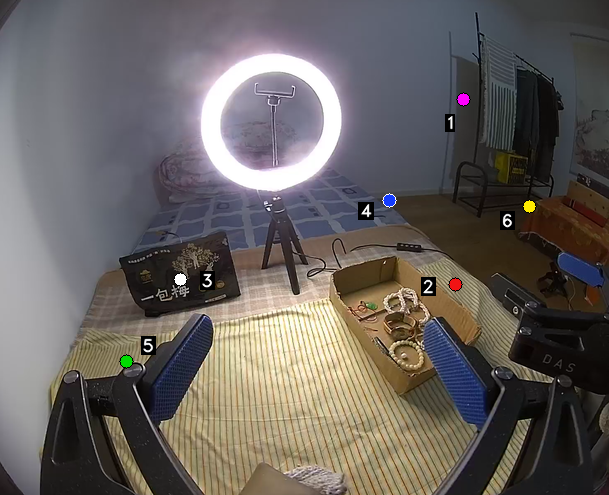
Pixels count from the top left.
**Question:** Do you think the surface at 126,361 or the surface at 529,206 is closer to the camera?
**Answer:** Should be the surface at 126,361.

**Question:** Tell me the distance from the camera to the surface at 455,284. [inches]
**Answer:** Roughly 20.1in from the viewpoint.

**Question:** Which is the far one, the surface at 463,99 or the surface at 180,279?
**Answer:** The surface at 463,99 lies farther out.

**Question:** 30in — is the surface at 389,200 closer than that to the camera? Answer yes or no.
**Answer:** no

